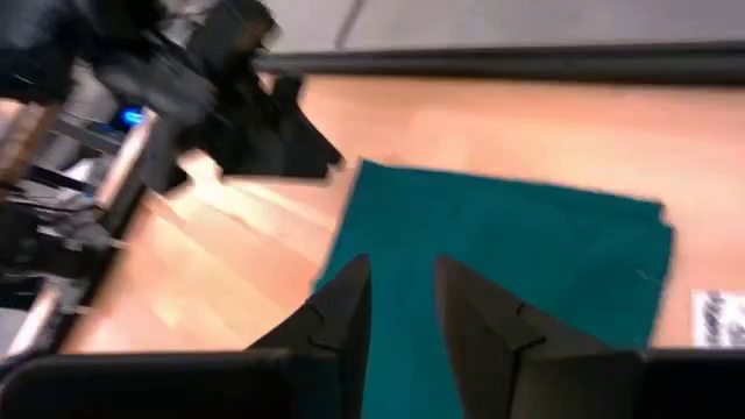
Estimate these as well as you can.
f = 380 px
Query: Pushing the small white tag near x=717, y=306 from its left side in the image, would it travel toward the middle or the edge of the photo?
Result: the edge
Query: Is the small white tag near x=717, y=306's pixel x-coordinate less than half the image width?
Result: no
